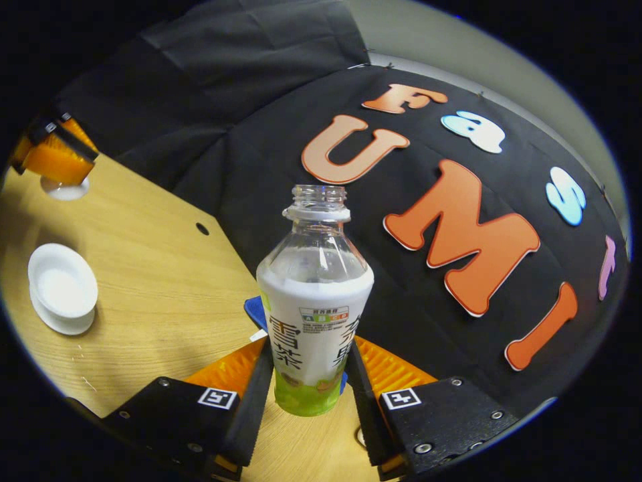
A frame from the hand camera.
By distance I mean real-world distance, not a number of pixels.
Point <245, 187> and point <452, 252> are 27.4 inches apart.
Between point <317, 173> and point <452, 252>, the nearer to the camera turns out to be point <452, 252>.
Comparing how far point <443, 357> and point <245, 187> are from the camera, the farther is point <245, 187>.
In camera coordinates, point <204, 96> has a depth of 22.7 inches.
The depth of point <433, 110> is 24.4 inches.
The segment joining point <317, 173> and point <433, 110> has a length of 22.9 inches.
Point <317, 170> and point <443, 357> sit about 27.9 inches from each other.
